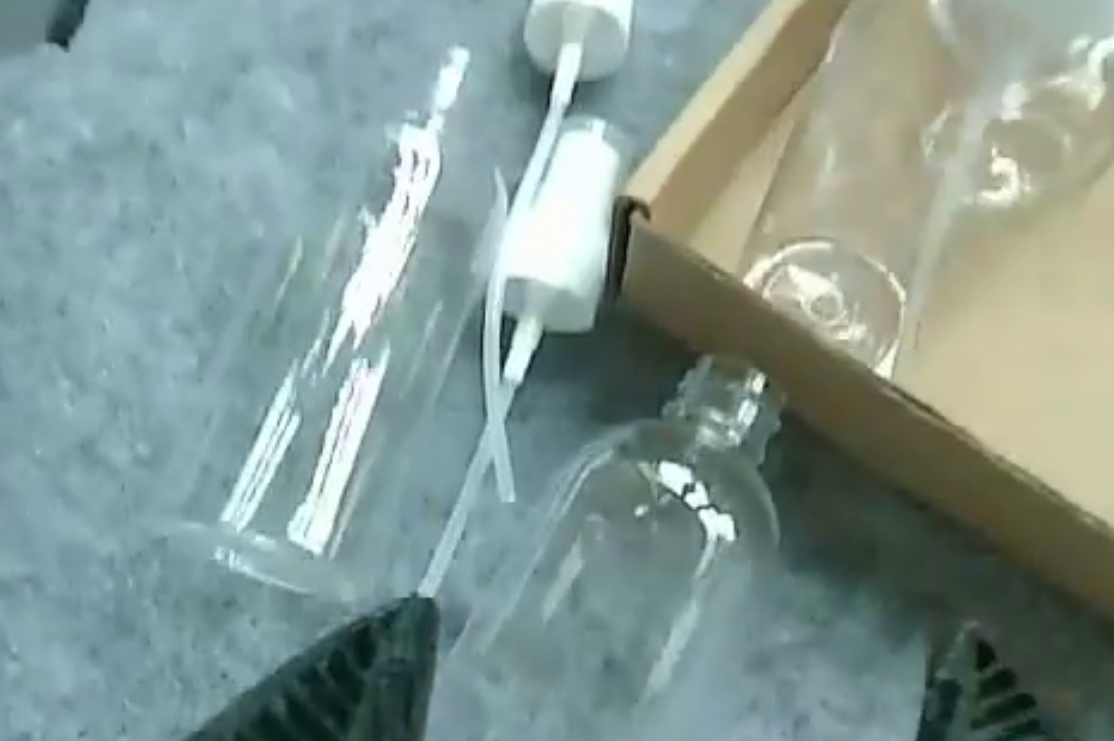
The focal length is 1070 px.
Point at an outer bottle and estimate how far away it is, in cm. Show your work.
Pixel: (326, 376)
Edge pixels: (270, 581), (398, 125)
Size in the image = sqrt((398 - 270)**2 + (581 - 125)**2) = 474 px
Actual size ~ 10.3 cm
Depth = focal length * actual size / size in the image = 1070 * 10.3 / 474 = 23.3 cm
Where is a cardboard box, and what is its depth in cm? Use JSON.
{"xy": [1081, 402], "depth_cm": 21.3}
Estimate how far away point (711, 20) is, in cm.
24.8
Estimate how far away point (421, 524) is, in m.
0.208
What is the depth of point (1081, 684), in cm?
19.7
